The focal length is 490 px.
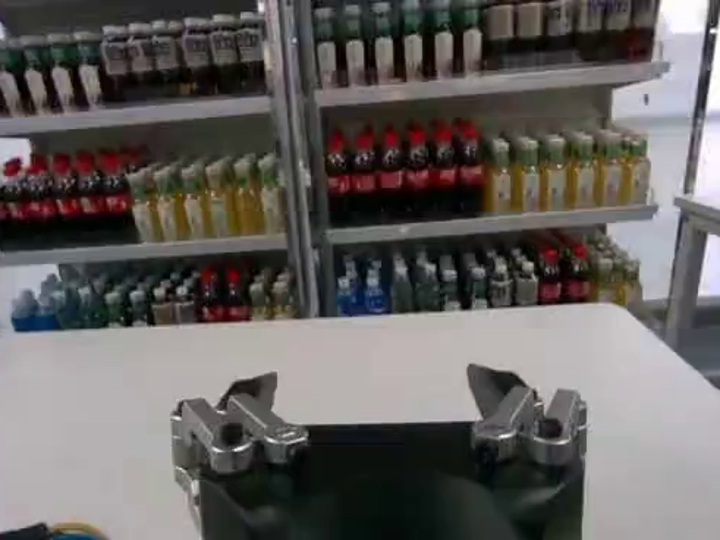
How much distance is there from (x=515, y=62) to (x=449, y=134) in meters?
0.240

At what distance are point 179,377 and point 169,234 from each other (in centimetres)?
92.5

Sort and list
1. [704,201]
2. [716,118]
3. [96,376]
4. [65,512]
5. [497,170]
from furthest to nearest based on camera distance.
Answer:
[716,118] > [497,170] > [704,201] > [96,376] > [65,512]

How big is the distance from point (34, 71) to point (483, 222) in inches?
48.67

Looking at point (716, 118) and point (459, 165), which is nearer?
point (459, 165)

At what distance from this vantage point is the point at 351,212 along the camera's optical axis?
134.0 cm

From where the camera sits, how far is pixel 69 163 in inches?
55.33

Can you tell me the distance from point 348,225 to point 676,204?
2.631 ft

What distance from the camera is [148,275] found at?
156.8cm

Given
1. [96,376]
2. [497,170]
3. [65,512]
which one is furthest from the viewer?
[497,170]

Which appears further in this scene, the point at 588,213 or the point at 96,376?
the point at 588,213

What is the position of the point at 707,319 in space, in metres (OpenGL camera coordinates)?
(1.487, -0.210, -2.042)

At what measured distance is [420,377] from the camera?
48.3cm

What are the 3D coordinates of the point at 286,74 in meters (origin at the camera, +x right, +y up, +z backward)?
(-0.172, 0.459, -1.149)

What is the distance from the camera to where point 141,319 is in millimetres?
1426

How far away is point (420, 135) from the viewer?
130.1 cm

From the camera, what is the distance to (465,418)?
0.416 metres

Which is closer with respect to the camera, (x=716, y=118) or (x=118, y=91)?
(x=118, y=91)

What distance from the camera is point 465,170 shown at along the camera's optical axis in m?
1.281

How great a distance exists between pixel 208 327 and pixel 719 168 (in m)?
2.002

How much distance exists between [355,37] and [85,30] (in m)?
0.889

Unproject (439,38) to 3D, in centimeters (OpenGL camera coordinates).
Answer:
(19.7, 57.3, -121.2)

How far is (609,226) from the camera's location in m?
1.743
